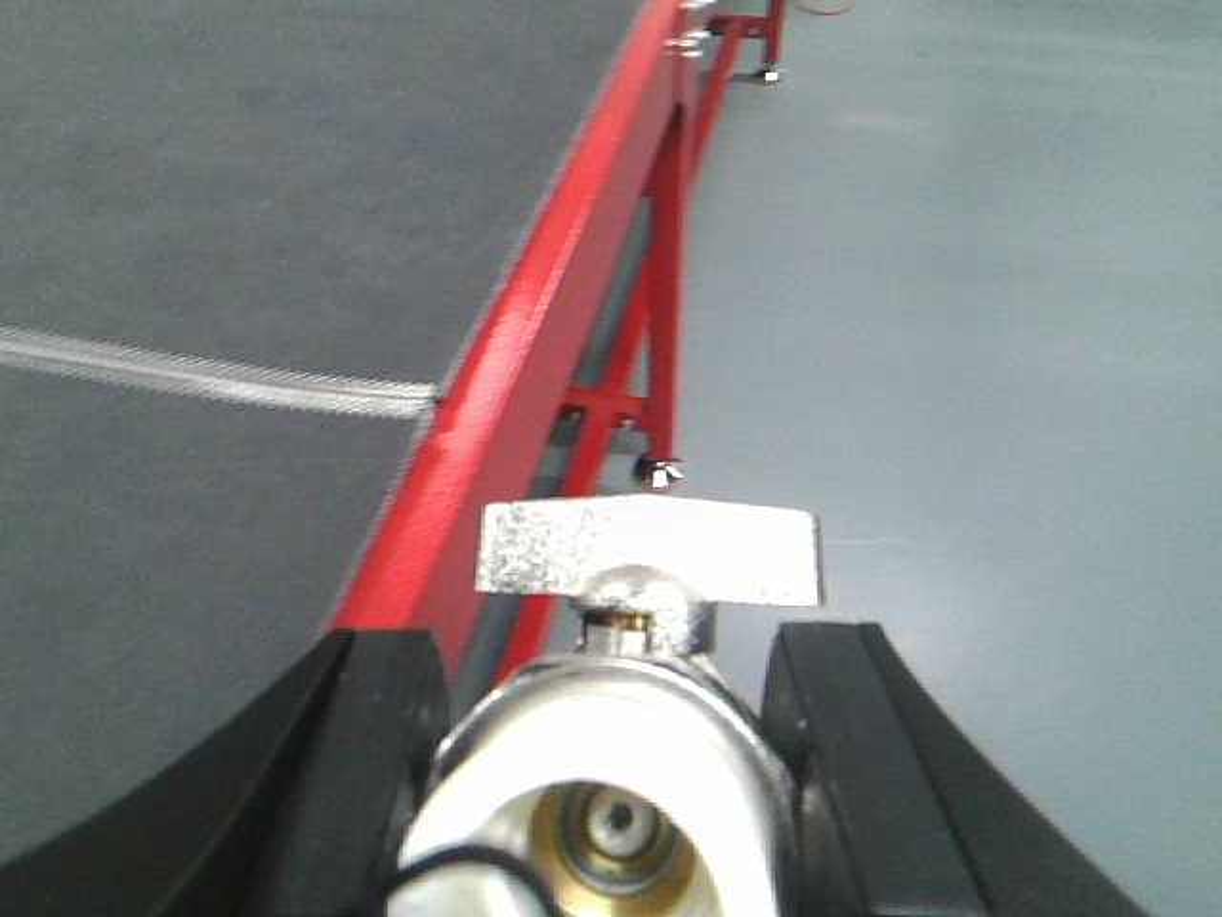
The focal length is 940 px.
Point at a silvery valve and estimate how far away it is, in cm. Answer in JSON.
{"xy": [642, 564], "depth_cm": 15.5}
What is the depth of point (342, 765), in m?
0.10
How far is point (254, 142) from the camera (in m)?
0.74
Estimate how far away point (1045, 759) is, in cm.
115.6
